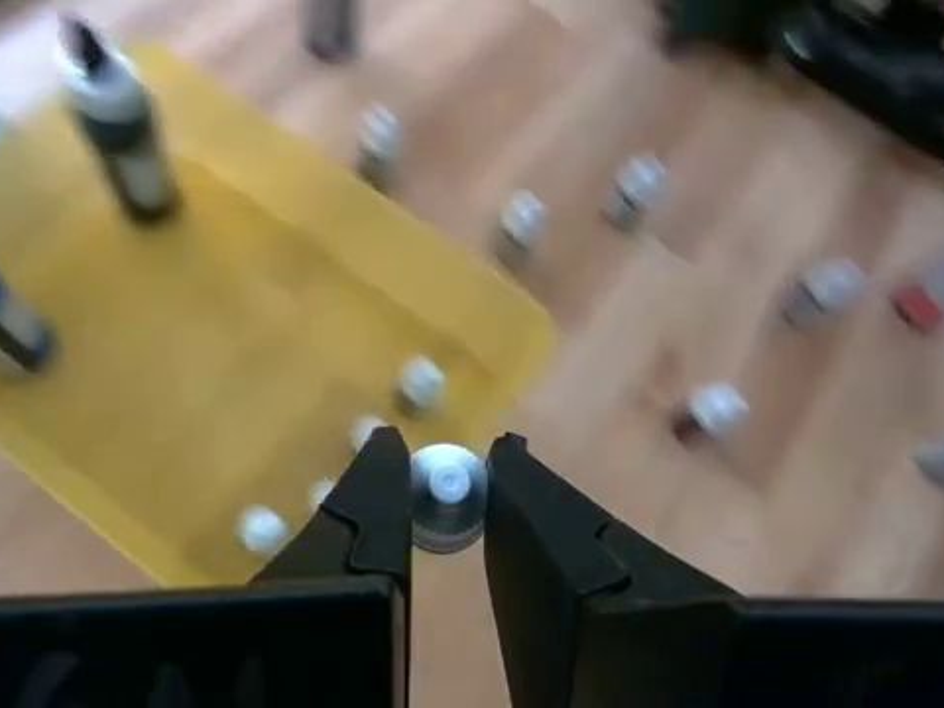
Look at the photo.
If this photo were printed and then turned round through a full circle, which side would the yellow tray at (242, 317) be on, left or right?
Left.
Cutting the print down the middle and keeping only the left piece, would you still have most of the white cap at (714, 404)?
No.
